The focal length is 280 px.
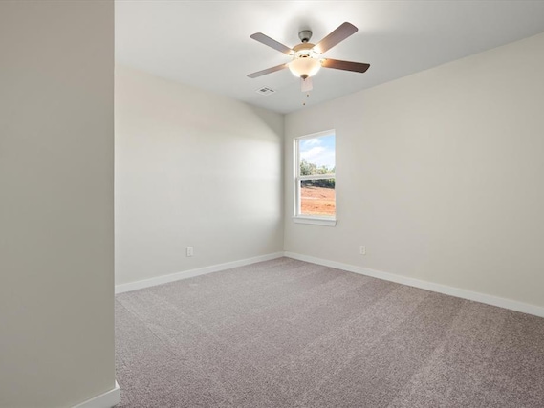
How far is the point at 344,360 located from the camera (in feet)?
6.09

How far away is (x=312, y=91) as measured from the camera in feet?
12.6

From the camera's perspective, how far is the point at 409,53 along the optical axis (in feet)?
9.38

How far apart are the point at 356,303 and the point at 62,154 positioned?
2.71 m

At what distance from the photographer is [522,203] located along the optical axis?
8.69ft

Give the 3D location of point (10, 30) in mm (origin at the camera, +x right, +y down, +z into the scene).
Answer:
(-1144, -759, 1188)

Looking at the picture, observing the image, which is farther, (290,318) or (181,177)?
(181,177)

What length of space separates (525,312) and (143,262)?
396cm

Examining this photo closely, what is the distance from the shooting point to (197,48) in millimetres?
2699

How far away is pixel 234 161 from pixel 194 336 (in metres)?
2.64

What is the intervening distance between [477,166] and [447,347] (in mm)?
1876

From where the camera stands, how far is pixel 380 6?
7.03 ft

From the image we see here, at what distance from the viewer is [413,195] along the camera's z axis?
3388 millimetres

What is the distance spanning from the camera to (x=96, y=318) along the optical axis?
4.67ft

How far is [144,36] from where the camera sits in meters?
2.50

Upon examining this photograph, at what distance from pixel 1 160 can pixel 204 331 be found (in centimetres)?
174

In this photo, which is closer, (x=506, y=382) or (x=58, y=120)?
(x=58, y=120)

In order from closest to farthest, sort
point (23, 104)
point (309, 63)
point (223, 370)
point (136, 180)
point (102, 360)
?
point (23, 104), point (102, 360), point (223, 370), point (309, 63), point (136, 180)

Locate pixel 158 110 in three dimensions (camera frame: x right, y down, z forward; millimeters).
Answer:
(-1400, -1151, 3379)

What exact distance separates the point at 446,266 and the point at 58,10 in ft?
12.6

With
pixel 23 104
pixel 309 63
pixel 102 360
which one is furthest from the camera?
pixel 309 63

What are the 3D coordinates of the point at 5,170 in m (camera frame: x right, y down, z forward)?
(-1.16, -0.15, 1.19)

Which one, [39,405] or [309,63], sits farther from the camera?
[309,63]
